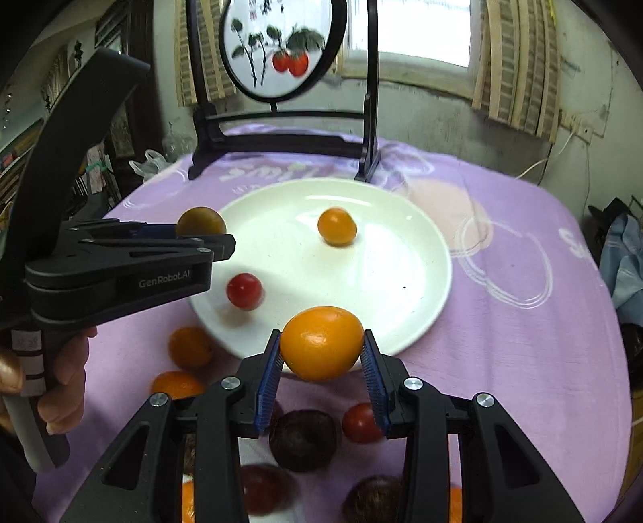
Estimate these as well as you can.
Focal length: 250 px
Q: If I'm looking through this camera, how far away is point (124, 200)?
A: 37.6 cm.
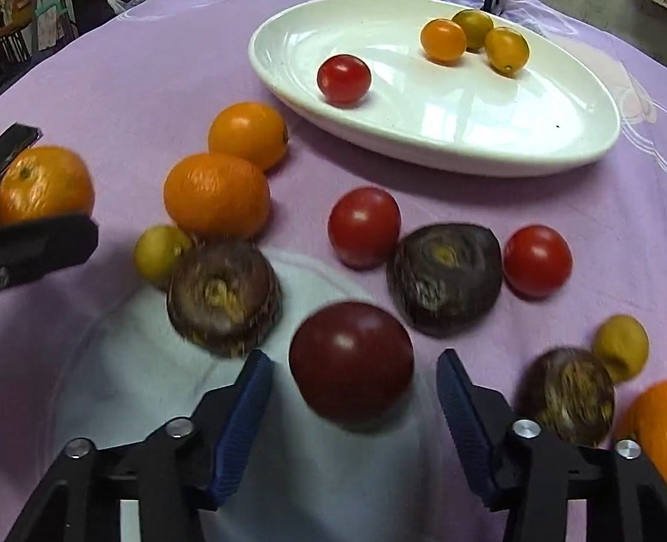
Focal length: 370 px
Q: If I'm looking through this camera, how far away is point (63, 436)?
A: 10.7 cm.
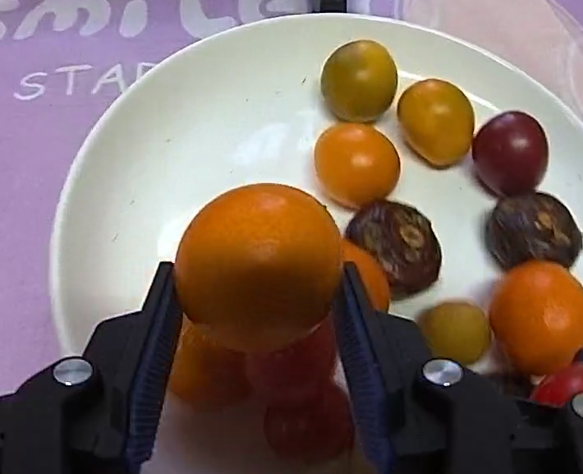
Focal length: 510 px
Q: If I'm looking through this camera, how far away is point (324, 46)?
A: 25.3 cm.
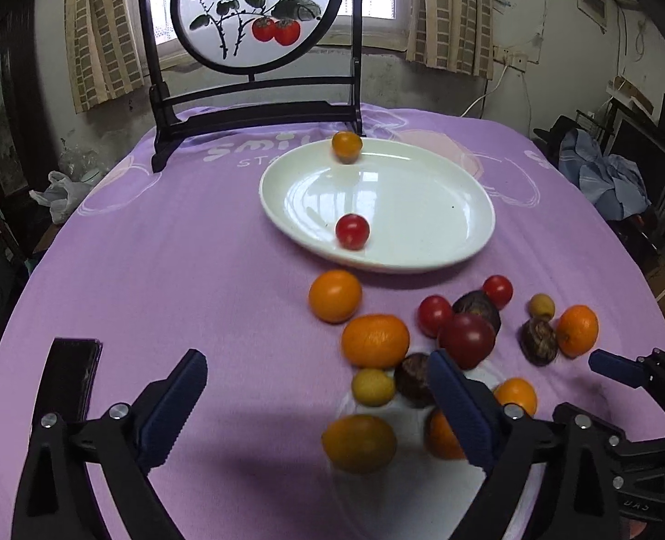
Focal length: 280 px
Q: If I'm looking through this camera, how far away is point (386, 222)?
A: 28.9 cm.
